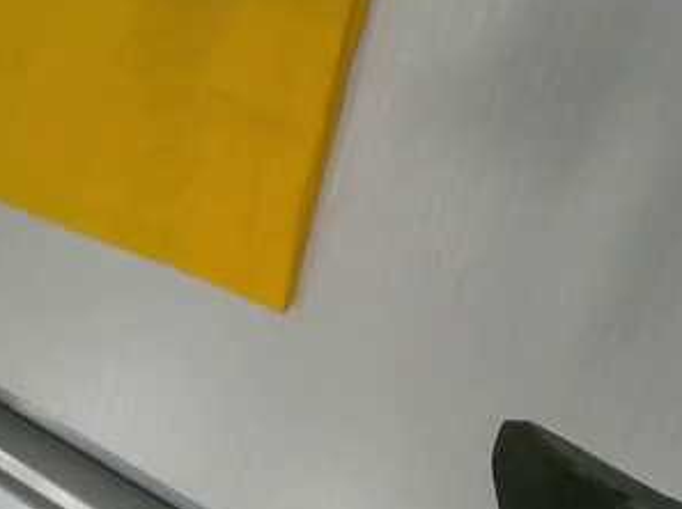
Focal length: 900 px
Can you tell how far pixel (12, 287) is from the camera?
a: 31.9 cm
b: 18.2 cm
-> a
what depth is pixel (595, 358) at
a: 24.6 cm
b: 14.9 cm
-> a
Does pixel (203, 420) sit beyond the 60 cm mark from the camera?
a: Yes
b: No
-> b
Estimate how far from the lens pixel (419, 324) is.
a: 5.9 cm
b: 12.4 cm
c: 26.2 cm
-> c
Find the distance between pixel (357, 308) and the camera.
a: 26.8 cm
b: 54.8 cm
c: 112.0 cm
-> a
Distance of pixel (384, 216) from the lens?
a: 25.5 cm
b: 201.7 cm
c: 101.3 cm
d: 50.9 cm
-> a
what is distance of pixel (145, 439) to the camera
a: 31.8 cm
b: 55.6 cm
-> a
